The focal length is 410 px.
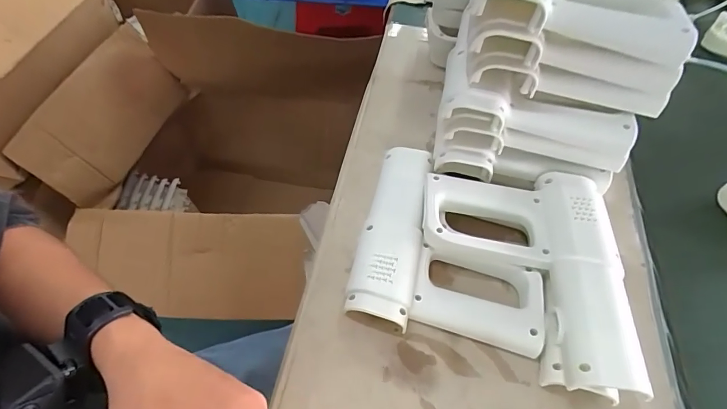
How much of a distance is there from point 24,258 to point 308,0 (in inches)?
44.39

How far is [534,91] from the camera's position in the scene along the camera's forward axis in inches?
15.66

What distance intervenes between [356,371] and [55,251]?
0.27 meters

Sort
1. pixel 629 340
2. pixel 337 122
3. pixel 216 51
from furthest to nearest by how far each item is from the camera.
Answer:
pixel 337 122 > pixel 216 51 > pixel 629 340

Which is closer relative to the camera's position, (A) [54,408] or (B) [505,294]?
(A) [54,408]

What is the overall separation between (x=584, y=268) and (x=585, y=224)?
4.6 cm

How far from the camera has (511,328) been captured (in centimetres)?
37.4

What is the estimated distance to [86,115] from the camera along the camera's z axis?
0.88m

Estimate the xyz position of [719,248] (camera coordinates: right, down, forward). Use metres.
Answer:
(0.401, 0.050, 0.477)

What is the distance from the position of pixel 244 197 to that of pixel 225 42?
1.961ft

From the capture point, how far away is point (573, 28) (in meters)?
0.36

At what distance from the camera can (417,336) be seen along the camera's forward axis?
39.2 centimetres

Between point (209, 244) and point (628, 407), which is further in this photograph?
point (209, 244)

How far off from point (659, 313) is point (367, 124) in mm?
382

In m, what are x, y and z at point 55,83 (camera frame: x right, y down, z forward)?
(-0.629, -0.247, 0.820)

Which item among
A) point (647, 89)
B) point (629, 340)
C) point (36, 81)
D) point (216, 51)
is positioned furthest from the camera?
point (216, 51)

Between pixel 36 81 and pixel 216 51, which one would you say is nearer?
pixel 36 81

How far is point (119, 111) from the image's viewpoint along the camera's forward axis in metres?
0.96

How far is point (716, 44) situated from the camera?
67.2 centimetres

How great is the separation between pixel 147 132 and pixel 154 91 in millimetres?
107

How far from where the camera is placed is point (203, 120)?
130.1cm

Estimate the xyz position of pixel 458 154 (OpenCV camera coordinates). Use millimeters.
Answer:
(103, -55, 448)

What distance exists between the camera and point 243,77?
3.829ft
